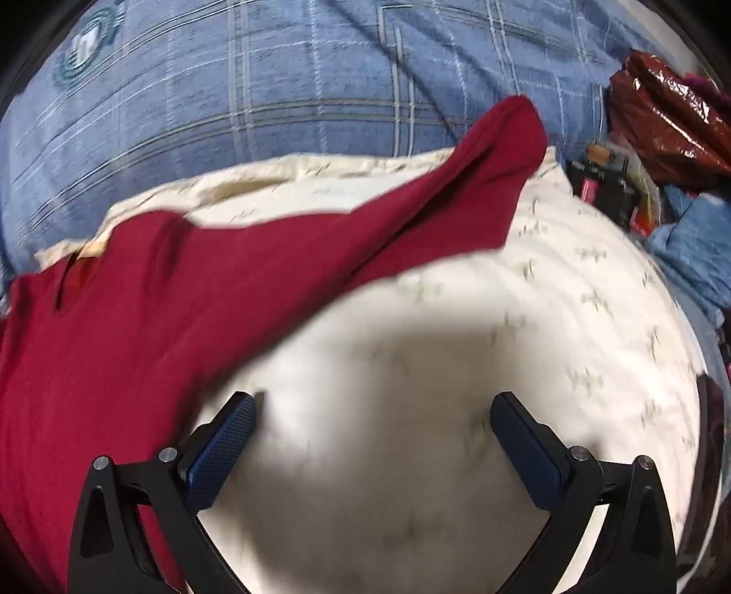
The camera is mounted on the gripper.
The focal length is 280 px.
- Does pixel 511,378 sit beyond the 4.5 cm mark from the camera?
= Yes.
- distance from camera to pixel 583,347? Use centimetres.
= 11.9
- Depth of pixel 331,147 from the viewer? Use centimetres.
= 24.0
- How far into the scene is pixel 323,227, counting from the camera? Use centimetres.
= 15.3
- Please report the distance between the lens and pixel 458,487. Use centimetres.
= 8.6
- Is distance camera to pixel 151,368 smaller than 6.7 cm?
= No.
